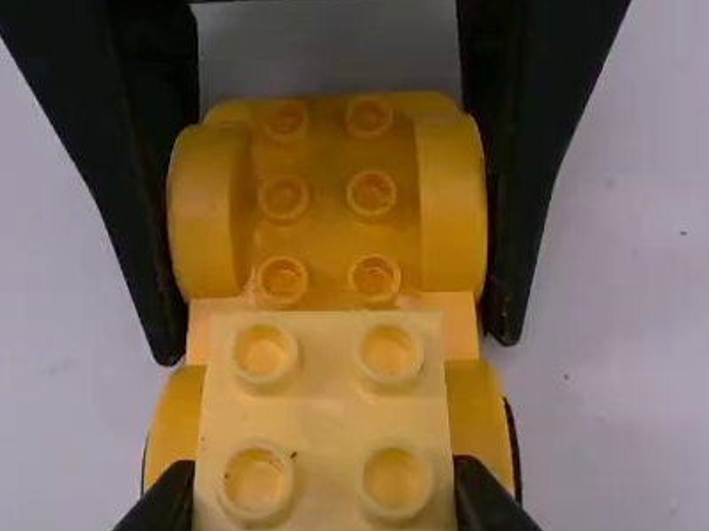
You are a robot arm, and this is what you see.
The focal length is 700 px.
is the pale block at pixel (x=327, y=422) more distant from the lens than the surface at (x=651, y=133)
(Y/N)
N
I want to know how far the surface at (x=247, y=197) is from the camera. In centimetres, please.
12.4 cm
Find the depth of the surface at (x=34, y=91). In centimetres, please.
10.2 cm
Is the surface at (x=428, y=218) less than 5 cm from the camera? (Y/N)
N
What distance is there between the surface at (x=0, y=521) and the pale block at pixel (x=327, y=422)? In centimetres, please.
8.4 cm
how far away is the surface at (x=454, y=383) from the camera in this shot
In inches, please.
4.5 in
